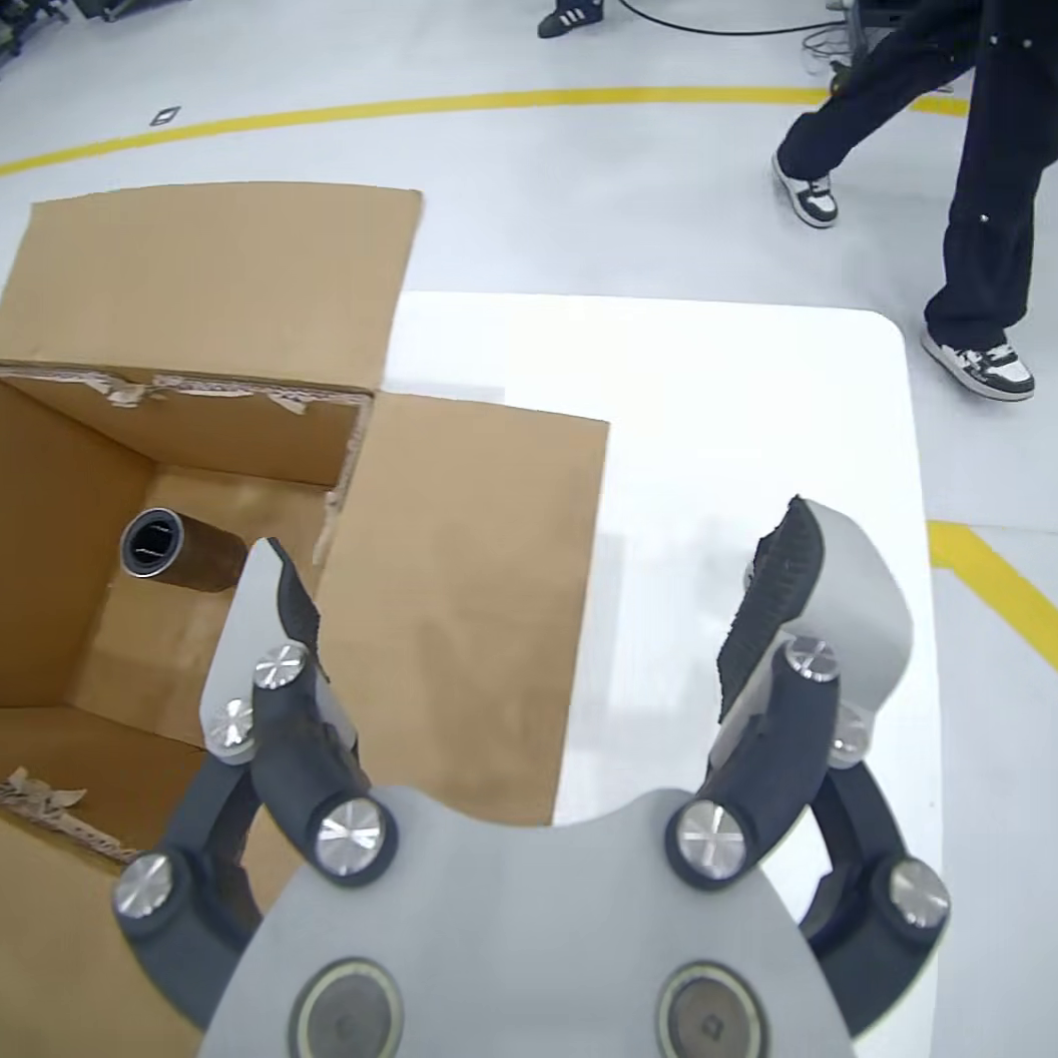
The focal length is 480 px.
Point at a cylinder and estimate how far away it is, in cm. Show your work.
Pixel: (179, 552)
Endpoints: (171, 584), (193, 518)
Span in pixels = √((193 − 171)² + (584 − 518)²) = 70 px
Real span ≈ 4.8 cm
Distance from the camera = focal length × real span ÷ span in pixels = 480 × 4.8 ÷ 70 = 32.9 cm
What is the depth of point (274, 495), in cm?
40.7
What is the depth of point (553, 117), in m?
1.580
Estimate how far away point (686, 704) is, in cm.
32.8
